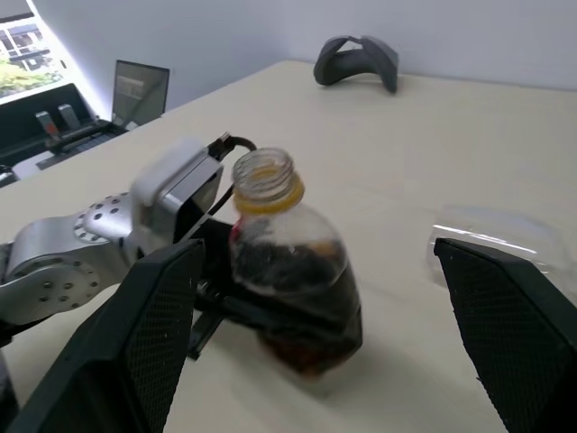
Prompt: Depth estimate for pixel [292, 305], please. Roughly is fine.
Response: about 0.17 meters

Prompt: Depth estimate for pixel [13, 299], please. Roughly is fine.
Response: about 0.23 meters

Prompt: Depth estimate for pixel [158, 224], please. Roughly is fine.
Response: about 0.17 meters

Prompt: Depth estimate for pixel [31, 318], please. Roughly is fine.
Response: about 0.24 meters

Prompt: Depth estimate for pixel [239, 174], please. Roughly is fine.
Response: about 0.15 meters

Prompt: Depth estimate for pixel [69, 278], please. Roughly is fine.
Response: about 0.24 meters

